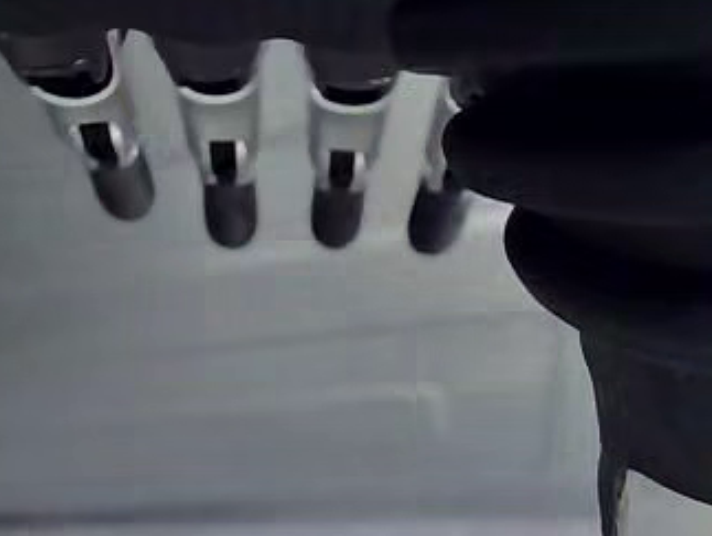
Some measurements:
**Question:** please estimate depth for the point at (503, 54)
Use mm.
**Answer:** about 66 mm

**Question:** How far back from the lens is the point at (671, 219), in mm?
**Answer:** about 63 mm

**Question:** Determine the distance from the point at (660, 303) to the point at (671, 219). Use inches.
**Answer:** about 0.5 in

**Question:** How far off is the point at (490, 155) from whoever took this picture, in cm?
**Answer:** about 7.4 cm

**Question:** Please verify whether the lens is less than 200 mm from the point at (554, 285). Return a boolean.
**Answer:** true

